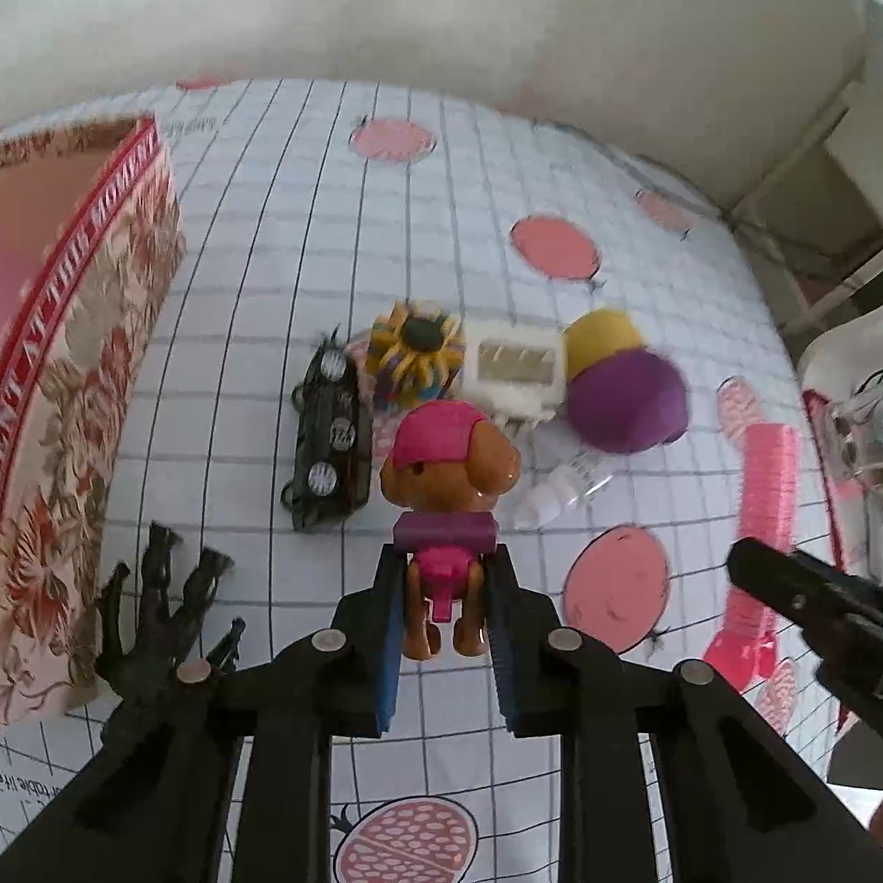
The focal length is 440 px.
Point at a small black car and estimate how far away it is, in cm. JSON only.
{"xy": [328, 487], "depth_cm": 14.6}
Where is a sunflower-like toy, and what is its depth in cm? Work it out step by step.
Position in the image: (415, 354)
Endpoints: (366, 355), (464, 355)
Apparent span = 464 - 366 = 98 px
Physical span ≈ 3.8 cm
Distance = focal length * physical span / apparent span = 440 * 3.8 / 98 = 17.1 cm
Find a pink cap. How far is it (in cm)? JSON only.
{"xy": [435, 432], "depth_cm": 11.3}
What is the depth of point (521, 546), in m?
0.195
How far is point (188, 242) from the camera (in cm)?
20.0
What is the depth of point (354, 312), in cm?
21.2
